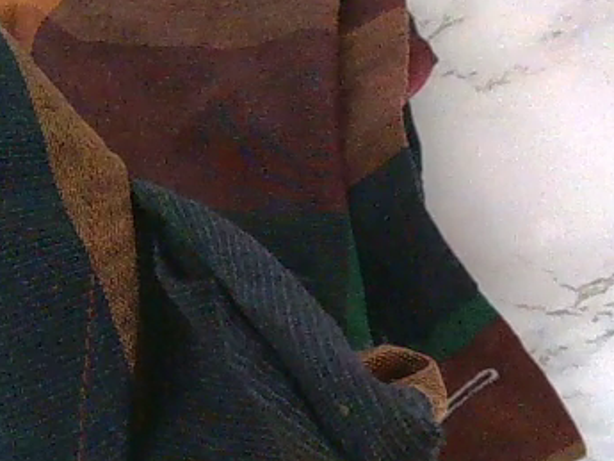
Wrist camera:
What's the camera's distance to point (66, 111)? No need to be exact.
That's 11 cm.
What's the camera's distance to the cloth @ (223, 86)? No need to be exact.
That's 20 cm.
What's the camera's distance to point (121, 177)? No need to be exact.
That's 11 cm.
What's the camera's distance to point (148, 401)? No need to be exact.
That's 11 cm.
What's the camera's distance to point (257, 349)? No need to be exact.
That's 8 cm.
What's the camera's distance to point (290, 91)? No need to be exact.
That's 19 cm.
